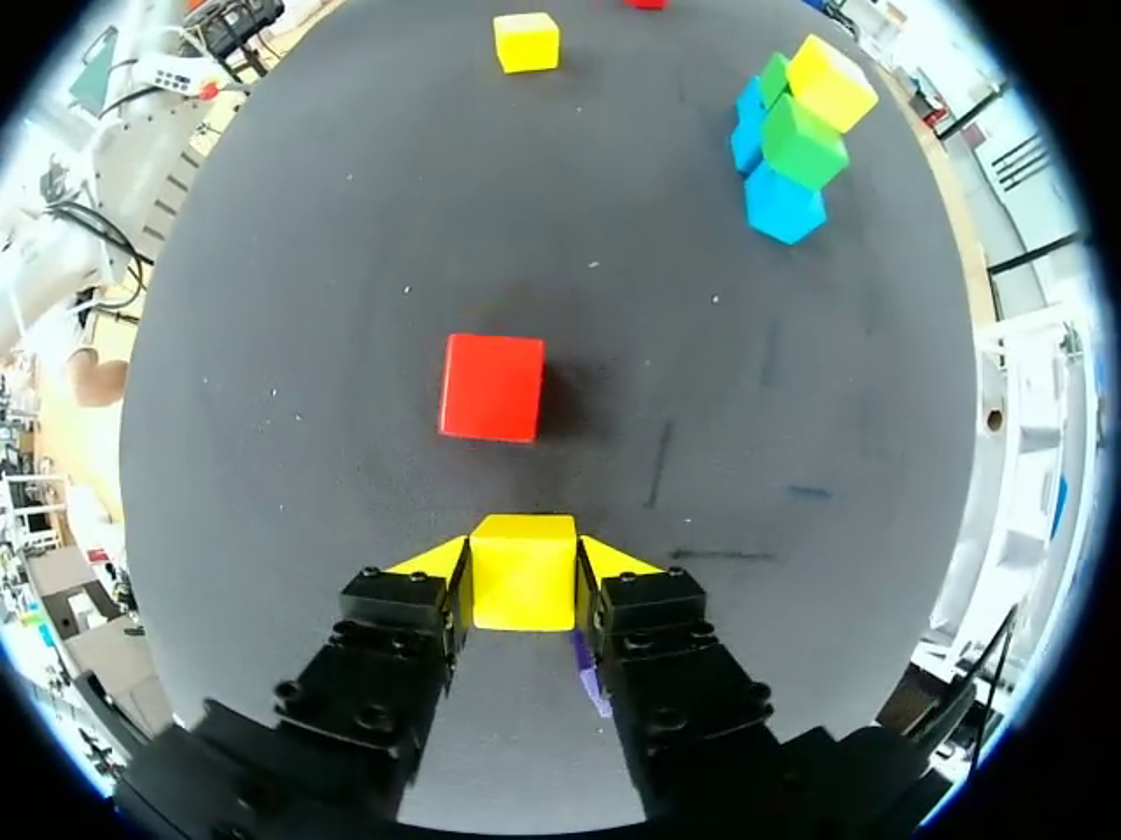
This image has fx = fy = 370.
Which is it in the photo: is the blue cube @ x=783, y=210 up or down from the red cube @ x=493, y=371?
up
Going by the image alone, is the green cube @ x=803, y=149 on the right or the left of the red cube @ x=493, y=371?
right
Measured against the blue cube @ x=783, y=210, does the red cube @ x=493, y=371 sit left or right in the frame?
left
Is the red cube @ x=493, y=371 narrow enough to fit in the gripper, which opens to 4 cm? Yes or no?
yes
